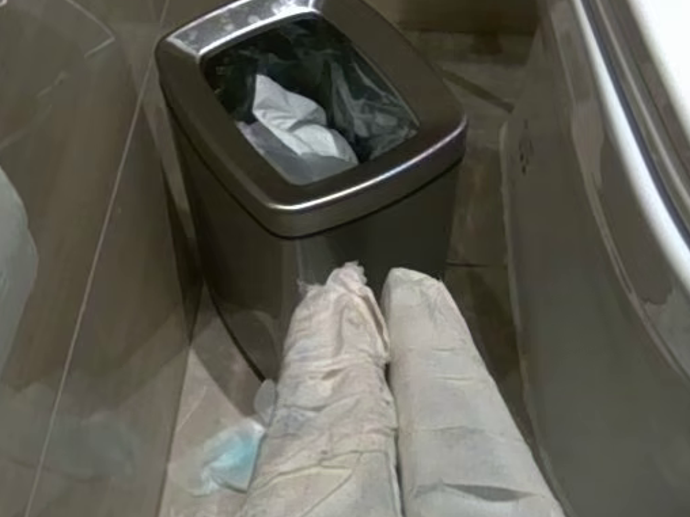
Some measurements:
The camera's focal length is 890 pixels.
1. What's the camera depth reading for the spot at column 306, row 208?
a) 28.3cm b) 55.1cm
b
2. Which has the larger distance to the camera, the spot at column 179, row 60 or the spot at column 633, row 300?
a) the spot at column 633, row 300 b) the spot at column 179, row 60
b
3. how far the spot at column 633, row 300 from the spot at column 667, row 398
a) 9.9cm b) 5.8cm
b
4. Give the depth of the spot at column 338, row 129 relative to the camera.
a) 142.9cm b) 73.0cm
b
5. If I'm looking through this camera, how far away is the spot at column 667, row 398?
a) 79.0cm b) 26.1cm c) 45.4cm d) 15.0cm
c
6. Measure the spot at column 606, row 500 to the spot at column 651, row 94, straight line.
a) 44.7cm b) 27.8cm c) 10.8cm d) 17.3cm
b
